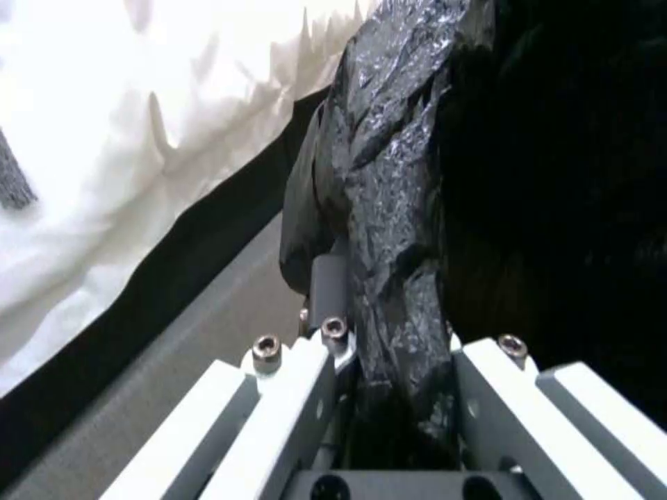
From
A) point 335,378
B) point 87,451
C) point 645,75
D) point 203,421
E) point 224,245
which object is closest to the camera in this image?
point 203,421

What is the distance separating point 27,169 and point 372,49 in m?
0.215

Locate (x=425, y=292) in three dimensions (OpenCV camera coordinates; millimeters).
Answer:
(25, 8, 90)

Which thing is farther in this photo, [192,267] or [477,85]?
[192,267]

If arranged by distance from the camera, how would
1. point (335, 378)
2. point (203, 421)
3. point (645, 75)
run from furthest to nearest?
point (645, 75) > point (335, 378) > point (203, 421)

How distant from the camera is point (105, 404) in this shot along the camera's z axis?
31.0 centimetres

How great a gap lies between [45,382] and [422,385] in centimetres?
31.8

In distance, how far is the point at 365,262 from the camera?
0.308 ft

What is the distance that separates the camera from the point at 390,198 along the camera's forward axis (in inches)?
3.73

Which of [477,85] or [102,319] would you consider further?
[102,319]

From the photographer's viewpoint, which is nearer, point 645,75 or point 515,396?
point 515,396

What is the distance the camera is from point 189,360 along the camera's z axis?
385mm

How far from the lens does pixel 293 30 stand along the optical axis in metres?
0.411

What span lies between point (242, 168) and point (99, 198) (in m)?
0.216

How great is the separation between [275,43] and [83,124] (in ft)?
0.721

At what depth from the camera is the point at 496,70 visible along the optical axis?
0.120 meters

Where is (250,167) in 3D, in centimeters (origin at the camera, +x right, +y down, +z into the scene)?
(-11.1, -8.4, 46.0)

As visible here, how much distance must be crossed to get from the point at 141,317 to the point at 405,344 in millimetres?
335

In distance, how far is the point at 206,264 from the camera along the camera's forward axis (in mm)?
414

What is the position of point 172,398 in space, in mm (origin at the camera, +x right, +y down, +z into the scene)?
(-175, 122, 371)

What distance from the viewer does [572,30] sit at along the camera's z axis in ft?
0.418

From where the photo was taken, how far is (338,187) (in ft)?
0.354

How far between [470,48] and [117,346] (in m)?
0.353
